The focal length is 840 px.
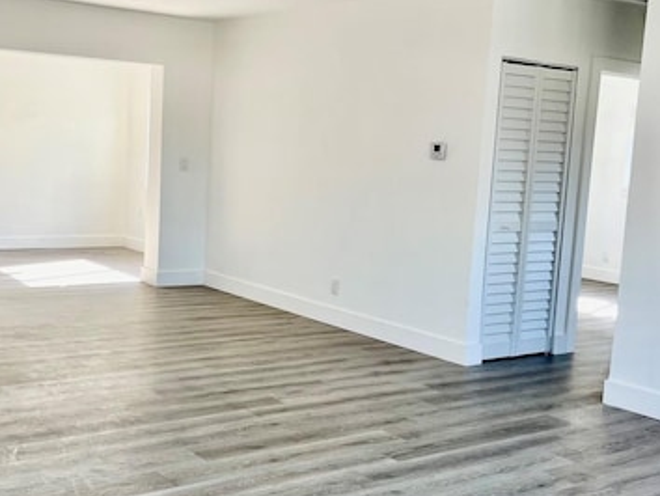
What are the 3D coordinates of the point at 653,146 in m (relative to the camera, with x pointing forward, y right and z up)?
(4.43, 1.64, 0.52)

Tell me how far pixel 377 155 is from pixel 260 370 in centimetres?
179

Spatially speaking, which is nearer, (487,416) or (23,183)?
(487,416)

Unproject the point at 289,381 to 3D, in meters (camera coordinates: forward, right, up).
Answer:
(4.72, -0.23, -0.75)

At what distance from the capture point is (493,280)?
212 inches

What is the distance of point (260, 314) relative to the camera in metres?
6.54

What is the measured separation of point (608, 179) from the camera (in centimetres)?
939

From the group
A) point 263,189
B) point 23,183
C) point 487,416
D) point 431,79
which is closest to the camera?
point 487,416

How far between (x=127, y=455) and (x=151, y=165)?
4393mm

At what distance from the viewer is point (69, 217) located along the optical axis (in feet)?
31.7

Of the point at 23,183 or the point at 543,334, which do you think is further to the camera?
the point at 23,183

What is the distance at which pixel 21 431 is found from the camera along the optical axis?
11.9 ft

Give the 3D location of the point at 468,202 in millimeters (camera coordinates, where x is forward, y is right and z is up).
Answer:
(5210, 841, 281)

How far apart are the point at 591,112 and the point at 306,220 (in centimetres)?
217

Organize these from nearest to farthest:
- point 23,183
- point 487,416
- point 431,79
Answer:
point 487,416
point 431,79
point 23,183

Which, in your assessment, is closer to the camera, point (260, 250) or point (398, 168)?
point (398, 168)

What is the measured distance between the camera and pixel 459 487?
3.38 m

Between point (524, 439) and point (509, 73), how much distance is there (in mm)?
2286

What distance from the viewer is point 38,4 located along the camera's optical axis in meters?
6.21

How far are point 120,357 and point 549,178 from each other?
296 cm

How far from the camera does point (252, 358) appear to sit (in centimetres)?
514

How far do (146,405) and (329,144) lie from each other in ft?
9.11

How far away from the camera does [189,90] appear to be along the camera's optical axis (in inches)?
290
